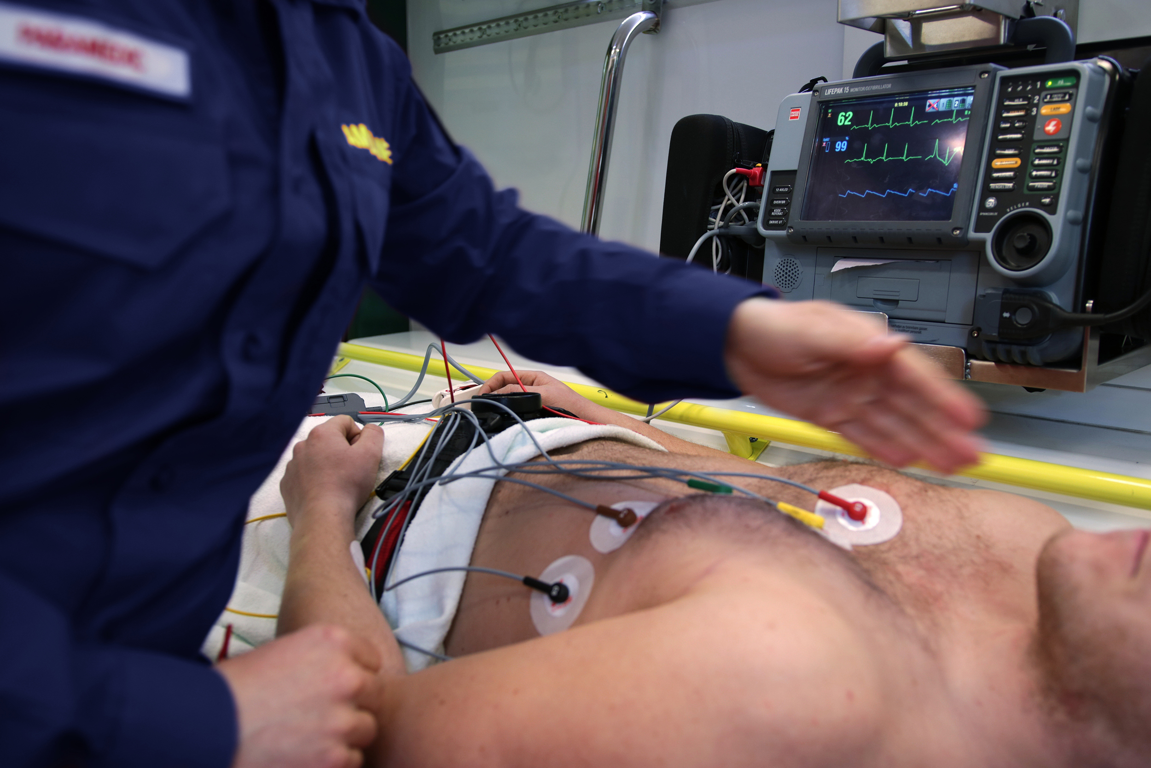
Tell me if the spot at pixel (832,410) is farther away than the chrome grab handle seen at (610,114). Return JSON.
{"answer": false}
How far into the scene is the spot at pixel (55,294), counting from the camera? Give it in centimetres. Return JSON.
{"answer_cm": 32}
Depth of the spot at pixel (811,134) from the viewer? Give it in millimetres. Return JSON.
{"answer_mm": 825}
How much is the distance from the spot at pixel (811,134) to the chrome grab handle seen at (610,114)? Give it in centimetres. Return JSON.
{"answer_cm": 32}
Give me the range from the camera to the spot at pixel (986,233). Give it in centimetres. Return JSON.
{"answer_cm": 72}
